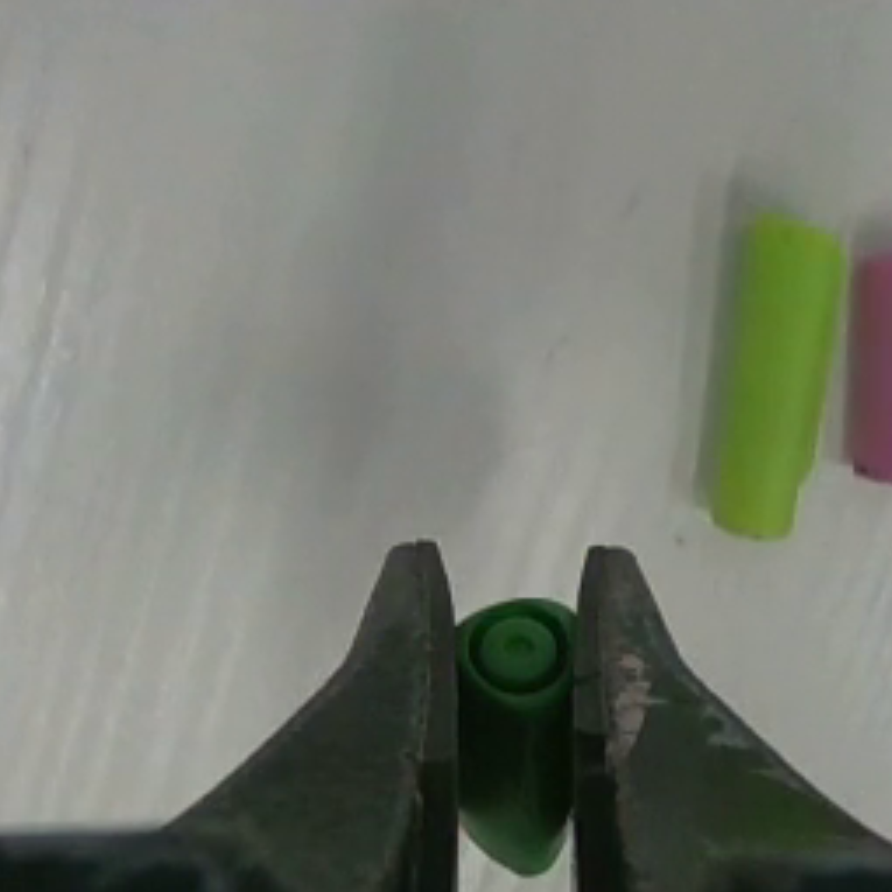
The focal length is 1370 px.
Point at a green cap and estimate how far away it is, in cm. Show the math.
Pixel: (785, 313)
Edge pixels: (753, 537), (798, 222)
Size in pixels = √((798 − 753)² + (537 − 222)²) = 318 px
Real size ≈ 4.1 cm
Depth = focal length × real size / size in pixels = 1370 × 4.1 / 318 = 17.7 cm
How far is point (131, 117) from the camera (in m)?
0.16
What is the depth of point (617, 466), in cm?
18.0
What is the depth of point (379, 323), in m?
0.17
